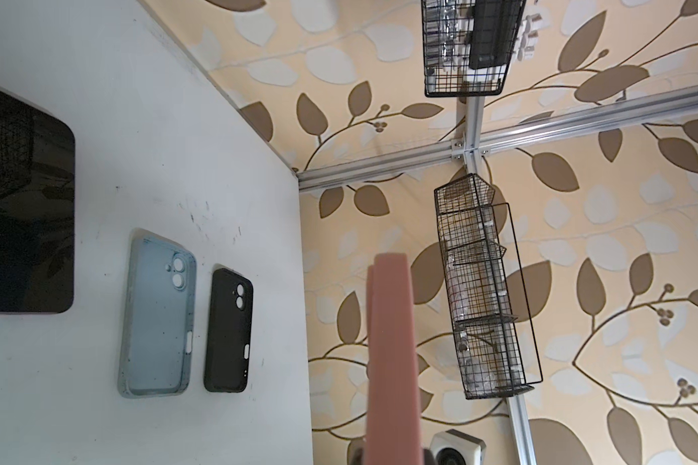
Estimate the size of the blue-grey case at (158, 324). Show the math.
Actual size ≈ 15.3 cm
Opposite edges: (152, 395), (167, 240)
Size in pixels = √((167 - 152)² + (395 - 240)²) = 156 px
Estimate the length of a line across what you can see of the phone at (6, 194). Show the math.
Actual size ≈ 14.6 cm
Opposite edges: (2, 312), (11, 96)
Size in pixels = √((11 - 2)² + (312 - 96)²) = 216 px
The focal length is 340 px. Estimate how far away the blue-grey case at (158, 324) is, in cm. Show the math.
Depth = focal length × actual size / size in pixels = 340 × 15.3 / 156 = 33.3 cm
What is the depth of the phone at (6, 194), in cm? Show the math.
Depth = focal length × actual size / size in pixels = 340 × 14.6 / 216 = 23.0 cm
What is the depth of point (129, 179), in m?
0.341
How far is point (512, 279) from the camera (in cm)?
71.8
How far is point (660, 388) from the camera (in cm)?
63.6
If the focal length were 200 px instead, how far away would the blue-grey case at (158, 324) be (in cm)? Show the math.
Depth = focal length × actual size / size in pixels = 200 × 15.3 / 156 = 19.6 cm
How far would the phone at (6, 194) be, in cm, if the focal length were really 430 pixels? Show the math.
Depth = focal length × actual size / size in pixels = 430 × 14.6 / 216 = 29.1 cm
